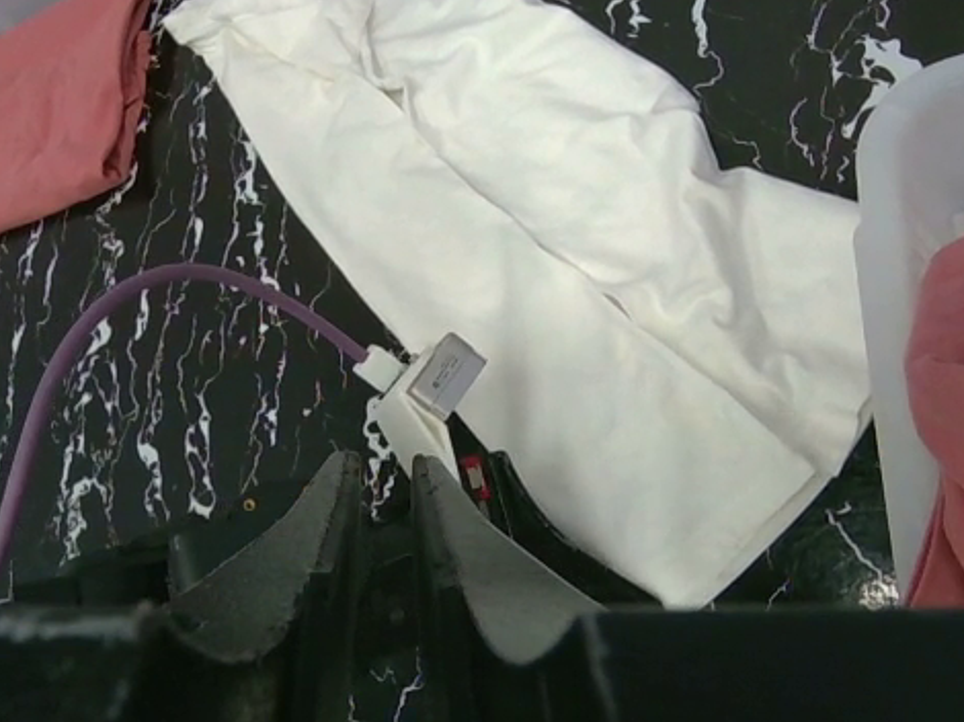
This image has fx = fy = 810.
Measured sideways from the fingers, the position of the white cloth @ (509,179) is 78mm to the right.
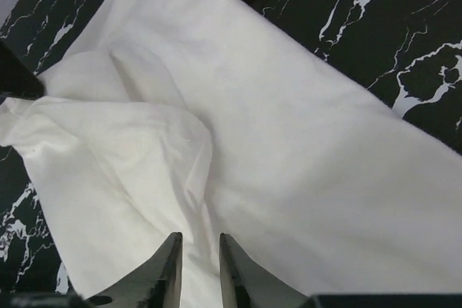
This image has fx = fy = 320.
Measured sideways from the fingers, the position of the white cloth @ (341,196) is 74mm to the right.
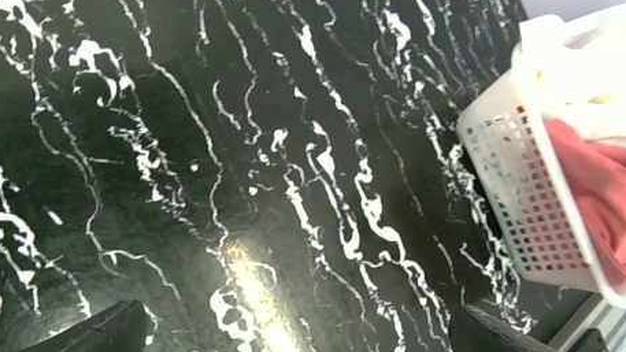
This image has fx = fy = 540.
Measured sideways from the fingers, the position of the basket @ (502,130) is 187mm to the right.
